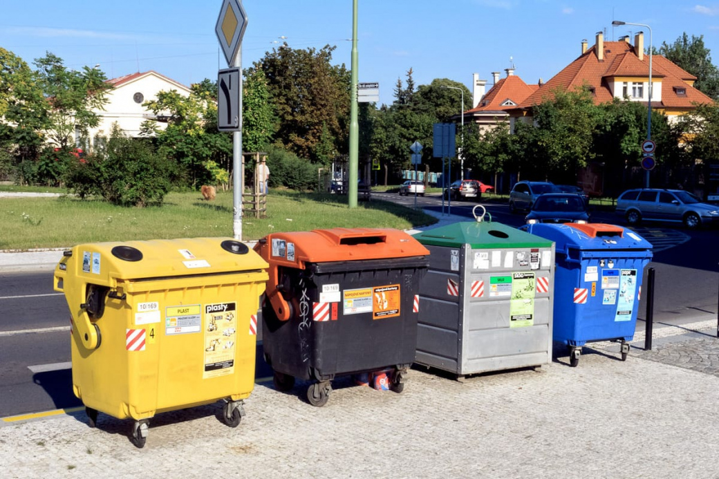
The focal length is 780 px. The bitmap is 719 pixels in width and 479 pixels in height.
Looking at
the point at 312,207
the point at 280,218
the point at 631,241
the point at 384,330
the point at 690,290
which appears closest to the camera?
the point at 384,330

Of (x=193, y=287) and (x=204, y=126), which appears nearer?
(x=193, y=287)

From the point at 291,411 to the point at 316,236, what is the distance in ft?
4.76

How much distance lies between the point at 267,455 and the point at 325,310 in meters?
1.32

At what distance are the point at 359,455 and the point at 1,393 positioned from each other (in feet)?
11.4

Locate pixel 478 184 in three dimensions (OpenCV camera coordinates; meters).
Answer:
(7.90, -3.66, 51.72)

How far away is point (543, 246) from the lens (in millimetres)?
7473

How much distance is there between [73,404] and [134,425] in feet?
4.81

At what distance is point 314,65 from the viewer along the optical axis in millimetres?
60406

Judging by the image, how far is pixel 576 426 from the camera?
6.20 m

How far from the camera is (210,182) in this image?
40.8 metres

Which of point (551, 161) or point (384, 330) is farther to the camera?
point (551, 161)

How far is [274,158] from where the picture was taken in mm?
47125

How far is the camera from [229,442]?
5.63m

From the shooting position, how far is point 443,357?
729 centimetres

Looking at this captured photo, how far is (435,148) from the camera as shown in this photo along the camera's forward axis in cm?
3088

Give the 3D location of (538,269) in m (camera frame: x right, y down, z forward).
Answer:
(1.72, 0.29, 7.49)

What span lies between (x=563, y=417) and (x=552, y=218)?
53.1ft

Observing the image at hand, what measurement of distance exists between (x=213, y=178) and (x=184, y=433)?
117 ft

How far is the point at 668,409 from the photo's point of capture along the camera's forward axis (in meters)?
6.70

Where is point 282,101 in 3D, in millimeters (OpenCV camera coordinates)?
(-5919, -10563, 59938)

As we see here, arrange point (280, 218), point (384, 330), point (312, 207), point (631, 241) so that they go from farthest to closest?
point (312, 207)
point (280, 218)
point (631, 241)
point (384, 330)

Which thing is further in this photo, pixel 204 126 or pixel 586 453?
pixel 204 126
